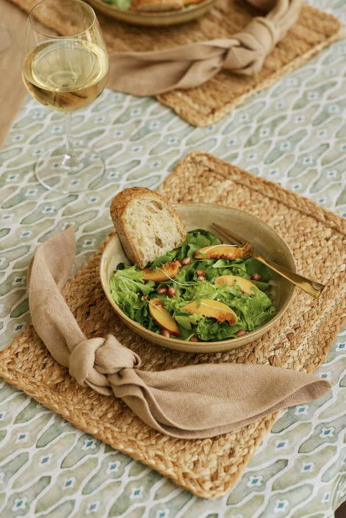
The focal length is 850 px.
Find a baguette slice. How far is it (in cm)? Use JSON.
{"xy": [146, 225], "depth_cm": 92.9}
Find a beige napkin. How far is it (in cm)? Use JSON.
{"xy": [147, 389], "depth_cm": 82.1}
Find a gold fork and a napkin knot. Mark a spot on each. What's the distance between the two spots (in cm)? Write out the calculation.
Gold fork: pixel (278, 269), depth ≈ 90.0 cm
Napkin knot: pixel (100, 362), depth ≈ 83.4 cm
Gap across the image ≈ 20.5 cm
Depth gap = 90.0 - 83.4 = 6.6 cm
Distance = √(gap across the image² + depth gap²) = √(20.5² + 6.6²) = 21.5 cm
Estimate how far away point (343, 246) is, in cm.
100.8
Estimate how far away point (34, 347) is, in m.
0.901
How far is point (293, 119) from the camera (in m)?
1.180
